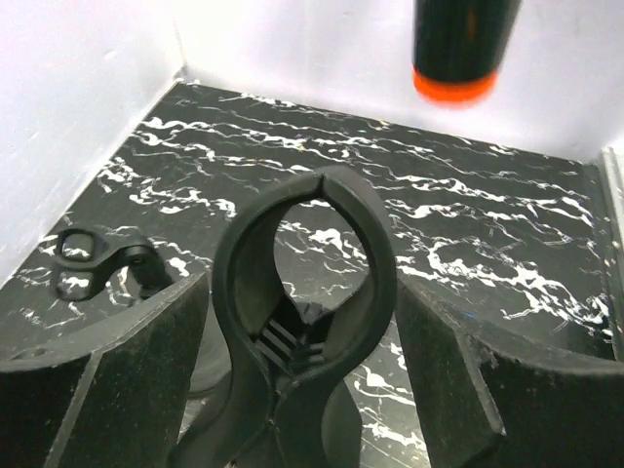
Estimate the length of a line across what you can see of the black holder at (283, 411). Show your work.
True size ≈ 5.7 cm
Edges: (214, 308), (376, 344)
Apparent size = √((376 − 214)² + (344 − 308)²) = 166 px
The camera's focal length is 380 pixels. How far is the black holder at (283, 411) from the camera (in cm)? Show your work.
Depth = focal length × true size ÷ apparent size = 380 × 5.7 ÷ 166 = 13.0 cm
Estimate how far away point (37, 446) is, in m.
0.058
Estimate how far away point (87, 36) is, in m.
0.497
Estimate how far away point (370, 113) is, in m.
0.655
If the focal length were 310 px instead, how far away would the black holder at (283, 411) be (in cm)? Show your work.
Depth = focal length × true size ÷ apparent size = 310 × 5.7 ÷ 166 = 10.6 cm
